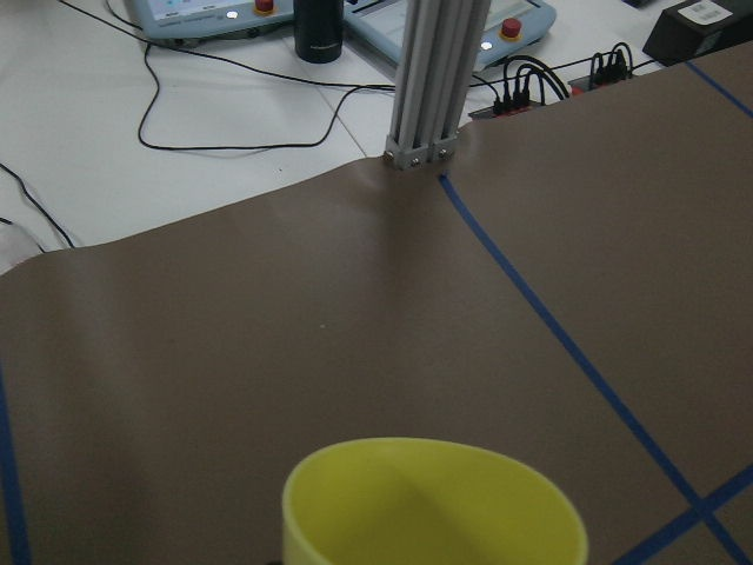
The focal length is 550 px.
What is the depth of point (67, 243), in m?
0.47
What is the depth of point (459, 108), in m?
0.49
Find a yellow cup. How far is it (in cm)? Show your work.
Position in the image: (380, 500)
Edge pixels: (282, 501), (568, 501)
Span in the image = 568 − 282 = 286 px
Real span ≈ 7.9 cm
Depth = focal length × real span / span in the image = 550 × 7.9 / 286 = 15.2 cm
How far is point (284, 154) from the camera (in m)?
0.57
